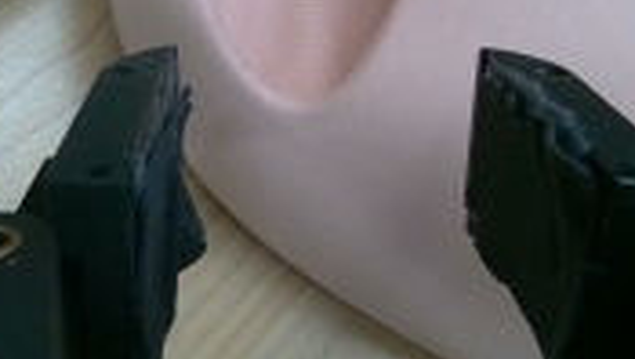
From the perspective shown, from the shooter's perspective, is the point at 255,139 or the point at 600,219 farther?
the point at 255,139

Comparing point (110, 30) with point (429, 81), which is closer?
point (429, 81)

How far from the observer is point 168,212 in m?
0.090

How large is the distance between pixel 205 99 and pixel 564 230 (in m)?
0.085

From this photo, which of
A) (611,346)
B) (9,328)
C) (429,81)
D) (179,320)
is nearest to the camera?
(9,328)

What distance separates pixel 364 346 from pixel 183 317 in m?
0.043

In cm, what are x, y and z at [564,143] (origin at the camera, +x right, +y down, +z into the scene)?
(2.6, -0.4, 8.6)

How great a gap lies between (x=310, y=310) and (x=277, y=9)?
0.066 m

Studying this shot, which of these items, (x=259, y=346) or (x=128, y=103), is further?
(x=259, y=346)

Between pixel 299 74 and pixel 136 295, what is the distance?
0.087m

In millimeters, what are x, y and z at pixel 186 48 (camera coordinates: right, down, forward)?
(-25, -25, 149)

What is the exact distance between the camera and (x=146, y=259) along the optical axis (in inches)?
3.17

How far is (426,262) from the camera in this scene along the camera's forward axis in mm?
156

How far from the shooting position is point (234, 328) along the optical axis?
0.555ft

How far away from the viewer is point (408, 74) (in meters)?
0.142

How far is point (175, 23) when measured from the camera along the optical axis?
148 mm

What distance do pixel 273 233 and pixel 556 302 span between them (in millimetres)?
86

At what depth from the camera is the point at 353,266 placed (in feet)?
0.530

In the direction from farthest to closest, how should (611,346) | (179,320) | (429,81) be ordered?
(179,320) > (429,81) > (611,346)

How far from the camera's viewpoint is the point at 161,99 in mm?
92

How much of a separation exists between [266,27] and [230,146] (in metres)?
0.026

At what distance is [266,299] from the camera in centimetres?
17.4

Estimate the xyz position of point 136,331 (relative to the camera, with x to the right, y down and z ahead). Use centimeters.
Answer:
(-1.8, 1.5, 8.0)
